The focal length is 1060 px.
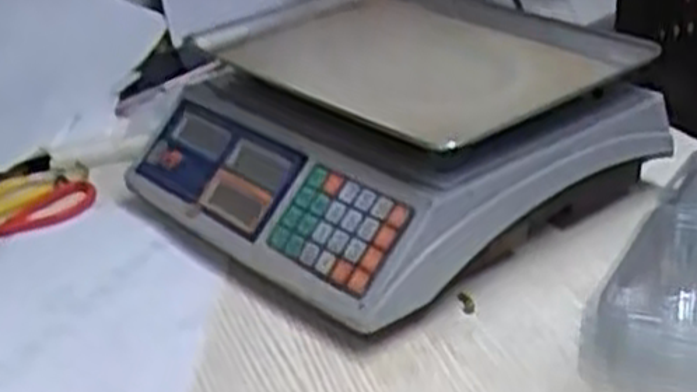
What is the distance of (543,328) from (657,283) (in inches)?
3.55

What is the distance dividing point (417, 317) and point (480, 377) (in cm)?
7.1

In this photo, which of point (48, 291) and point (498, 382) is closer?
point (498, 382)

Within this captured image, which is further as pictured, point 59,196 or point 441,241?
point 59,196

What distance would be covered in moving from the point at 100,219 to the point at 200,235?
0.440 feet

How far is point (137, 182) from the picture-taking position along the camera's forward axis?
3.152 feet

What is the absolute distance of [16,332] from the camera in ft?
2.63

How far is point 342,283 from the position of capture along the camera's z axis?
73.7 cm

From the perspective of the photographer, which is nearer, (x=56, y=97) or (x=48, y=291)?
(x=48, y=291)

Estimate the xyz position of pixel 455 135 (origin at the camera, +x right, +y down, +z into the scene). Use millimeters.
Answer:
(71, -40, 700)

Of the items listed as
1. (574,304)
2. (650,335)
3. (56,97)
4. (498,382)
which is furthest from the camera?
(56,97)

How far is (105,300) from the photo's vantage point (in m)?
0.83

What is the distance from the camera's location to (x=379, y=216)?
749mm

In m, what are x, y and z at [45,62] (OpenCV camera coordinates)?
(-0.350, -0.153, 1.262)

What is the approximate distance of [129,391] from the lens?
70.8 centimetres

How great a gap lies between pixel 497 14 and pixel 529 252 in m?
0.23

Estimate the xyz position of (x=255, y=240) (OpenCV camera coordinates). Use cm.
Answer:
(-7.1, 3.4, 82.0)

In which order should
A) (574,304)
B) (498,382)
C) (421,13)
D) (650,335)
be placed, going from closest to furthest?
(650,335), (498,382), (574,304), (421,13)

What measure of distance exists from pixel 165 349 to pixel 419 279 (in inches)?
7.40

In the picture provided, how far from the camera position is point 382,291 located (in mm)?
719

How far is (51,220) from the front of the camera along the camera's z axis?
3.152ft

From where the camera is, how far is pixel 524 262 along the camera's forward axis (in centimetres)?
81.4

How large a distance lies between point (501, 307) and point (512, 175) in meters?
0.10
